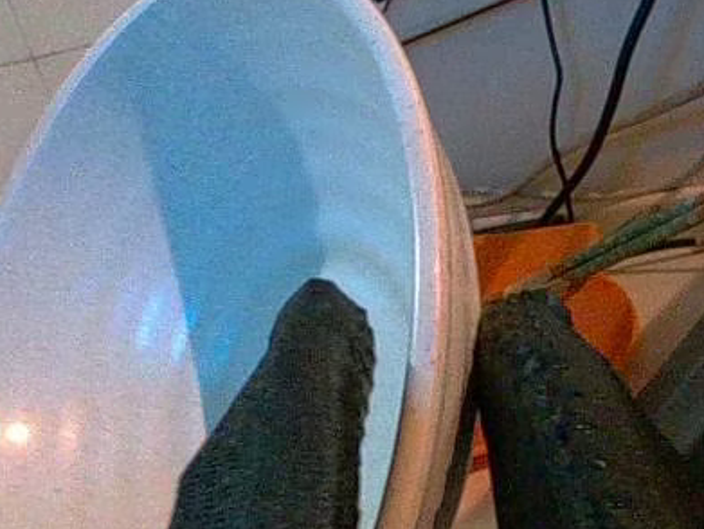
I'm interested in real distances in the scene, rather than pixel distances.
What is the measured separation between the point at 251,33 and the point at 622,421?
4.74 inches

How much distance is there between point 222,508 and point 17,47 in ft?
2.59

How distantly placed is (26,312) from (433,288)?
154 mm

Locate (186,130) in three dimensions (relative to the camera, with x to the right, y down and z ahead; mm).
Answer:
(-43, -35, 186)

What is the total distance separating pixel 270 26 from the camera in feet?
0.50

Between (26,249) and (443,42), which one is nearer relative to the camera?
(26,249)

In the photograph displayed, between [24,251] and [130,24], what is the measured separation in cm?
7.1

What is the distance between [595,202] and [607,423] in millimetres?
458

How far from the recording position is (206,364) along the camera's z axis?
201mm

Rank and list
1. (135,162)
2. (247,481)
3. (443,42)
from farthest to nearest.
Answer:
(443,42)
(135,162)
(247,481)

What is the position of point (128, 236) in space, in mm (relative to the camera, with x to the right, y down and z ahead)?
(-62, -8, 202)

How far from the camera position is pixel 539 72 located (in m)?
0.48

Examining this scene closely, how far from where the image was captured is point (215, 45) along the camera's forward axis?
6.55 inches

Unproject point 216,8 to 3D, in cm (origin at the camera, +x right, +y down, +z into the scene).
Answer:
(-3.0, -5.6, 15.8)

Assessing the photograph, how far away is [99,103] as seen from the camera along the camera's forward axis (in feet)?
0.61

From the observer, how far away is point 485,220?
1.825 ft

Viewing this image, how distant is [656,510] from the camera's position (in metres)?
0.06

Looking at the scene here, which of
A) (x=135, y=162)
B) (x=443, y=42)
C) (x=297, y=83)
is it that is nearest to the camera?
(x=297, y=83)

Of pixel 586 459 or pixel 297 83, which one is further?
pixel 297 83

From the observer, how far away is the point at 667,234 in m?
0.31

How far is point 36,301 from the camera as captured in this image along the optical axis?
0.20 metres
